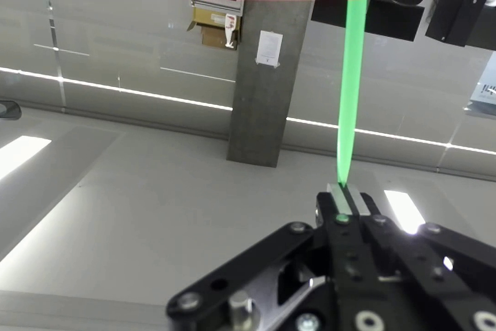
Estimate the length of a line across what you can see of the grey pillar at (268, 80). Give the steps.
Real span ≈ 57.8 cm
Endpoints: (236, 75), (294, 84)
Span in the image = sqrt((294 - 236)^2 + (84 - 75)^2) = 59 px
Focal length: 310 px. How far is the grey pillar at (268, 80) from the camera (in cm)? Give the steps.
Distance from the camera = focal length * real span / span in the image = 310 * 57.8 / 59 = 303.7 cm
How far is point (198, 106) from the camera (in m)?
3.787
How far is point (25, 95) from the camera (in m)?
3.662
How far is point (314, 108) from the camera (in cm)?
386.0
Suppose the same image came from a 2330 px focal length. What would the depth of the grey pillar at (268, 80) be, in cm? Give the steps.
Distance from the camera = focal length * real span / span in the image = 2330 * 57.8 / 59 = 2282.6 cm
